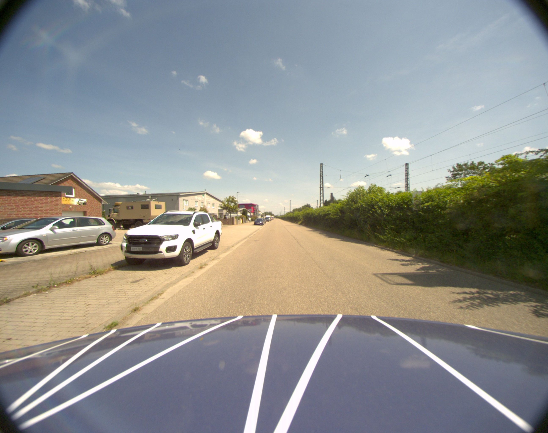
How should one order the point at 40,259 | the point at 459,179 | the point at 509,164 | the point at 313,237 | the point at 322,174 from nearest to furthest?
the point at 509,164
the point at 40,259
the point at 313,237
the point at 322,174
the point at 459,179

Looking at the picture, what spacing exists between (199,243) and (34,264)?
5.15 m

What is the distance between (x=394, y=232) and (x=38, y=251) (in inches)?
570

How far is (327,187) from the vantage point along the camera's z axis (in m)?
34.3

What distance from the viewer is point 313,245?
424 inches

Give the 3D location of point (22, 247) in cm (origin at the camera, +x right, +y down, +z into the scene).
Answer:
(-888, 100, 676)

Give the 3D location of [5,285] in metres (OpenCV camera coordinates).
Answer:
(-6.26, 1.55, 4.47)

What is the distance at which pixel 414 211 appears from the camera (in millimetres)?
7984

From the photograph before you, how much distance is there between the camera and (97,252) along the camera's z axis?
835cm

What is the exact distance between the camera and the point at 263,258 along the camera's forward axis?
26.2 feet

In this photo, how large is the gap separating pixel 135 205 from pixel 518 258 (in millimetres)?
28245

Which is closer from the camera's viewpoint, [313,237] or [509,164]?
[509,164]

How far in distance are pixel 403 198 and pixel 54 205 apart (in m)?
19.4

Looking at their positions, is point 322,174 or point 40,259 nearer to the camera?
point 40,259

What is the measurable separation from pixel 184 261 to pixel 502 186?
9578mm

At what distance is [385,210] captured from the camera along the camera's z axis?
969 cm

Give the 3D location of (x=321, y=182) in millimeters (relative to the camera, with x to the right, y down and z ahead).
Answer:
(8266, -6379, 34043)

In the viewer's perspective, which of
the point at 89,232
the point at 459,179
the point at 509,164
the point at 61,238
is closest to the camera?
the point at 509,164

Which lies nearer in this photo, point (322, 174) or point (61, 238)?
point (61, 238)

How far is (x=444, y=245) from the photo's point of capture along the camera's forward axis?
6410mm

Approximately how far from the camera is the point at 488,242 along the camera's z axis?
16.6 ft

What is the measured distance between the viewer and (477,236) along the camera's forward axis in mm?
5512

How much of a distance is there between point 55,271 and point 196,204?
41.5m
